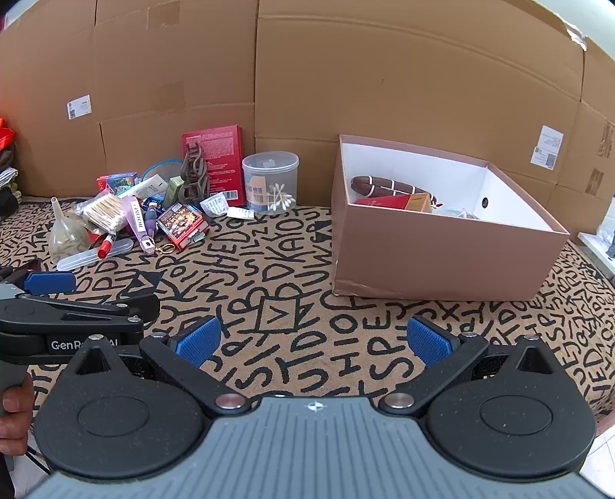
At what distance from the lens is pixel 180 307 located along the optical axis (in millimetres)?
290

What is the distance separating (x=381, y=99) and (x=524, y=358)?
45.8 cm

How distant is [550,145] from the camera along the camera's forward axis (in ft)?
1.42

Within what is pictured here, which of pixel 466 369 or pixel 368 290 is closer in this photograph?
pixel 466 369

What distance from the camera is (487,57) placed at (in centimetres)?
35.3

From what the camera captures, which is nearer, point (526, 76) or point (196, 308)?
point (196, 308)

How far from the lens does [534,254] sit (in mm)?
279

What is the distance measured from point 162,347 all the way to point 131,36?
22.45 inches

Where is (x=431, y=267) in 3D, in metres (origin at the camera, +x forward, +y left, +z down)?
(0.293, -0.124, 0.021)

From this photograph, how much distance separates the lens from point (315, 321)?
29.1 cm

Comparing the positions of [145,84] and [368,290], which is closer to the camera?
[368,290]

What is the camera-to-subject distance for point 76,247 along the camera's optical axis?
0.35 meters

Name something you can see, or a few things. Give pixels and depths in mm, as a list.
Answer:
- purple strap [135, 215]: 368 mm
- mat [277, 269]: 358 mm

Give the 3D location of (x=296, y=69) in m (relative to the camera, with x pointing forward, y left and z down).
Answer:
(0.402, 0.032, -0.290)

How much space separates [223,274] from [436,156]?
16.17 inches

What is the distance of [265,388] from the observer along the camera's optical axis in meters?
0.22

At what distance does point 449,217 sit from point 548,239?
0.514ft

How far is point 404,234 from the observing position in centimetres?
27.0
